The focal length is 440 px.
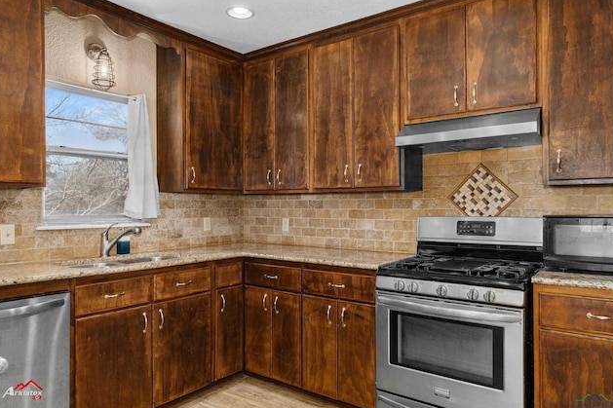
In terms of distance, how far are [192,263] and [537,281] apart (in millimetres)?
2007

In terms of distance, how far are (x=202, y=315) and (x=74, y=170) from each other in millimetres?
1325

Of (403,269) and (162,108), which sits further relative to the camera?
(162,108)

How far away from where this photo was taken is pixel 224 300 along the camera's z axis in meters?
3.12

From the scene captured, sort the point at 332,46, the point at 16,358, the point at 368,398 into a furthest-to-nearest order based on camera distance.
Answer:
the point at 332,46
the point at 368,398
the point at 16,358

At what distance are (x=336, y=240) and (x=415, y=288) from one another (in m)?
1.21

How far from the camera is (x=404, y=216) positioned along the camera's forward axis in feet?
10.3

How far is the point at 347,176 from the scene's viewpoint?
3118mm

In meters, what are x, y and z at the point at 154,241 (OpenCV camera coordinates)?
(-1.17, 0.28, 3.37)

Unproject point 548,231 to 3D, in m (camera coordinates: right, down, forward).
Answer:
(1.26, 0.14, 2.31)

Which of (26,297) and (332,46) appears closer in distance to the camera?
(26,297)

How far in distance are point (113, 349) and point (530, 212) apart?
255cm

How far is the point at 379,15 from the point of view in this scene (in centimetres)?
296

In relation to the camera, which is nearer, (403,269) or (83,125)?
(403,269)

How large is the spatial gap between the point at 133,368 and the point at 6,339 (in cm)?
72

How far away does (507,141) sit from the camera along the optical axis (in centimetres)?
258

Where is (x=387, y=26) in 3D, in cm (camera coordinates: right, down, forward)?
(54, -119, 294)

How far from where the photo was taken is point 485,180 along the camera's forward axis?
9.25ft

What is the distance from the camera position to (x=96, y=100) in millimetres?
3143

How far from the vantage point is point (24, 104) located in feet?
7.65

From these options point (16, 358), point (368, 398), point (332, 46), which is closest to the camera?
point (16, 358)

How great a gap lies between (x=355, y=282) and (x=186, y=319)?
3.69 ft

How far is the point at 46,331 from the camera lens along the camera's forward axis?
215 centimetres
